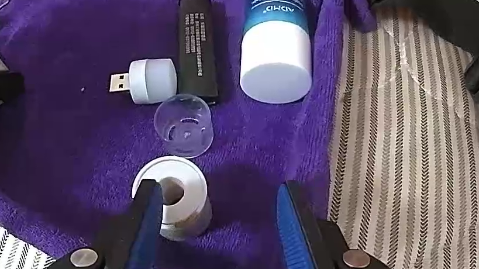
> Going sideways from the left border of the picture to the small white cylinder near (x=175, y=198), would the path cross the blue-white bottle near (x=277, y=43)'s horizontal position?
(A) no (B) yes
A
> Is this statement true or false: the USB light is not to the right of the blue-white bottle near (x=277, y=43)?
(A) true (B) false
A
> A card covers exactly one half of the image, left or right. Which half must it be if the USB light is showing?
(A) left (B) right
B
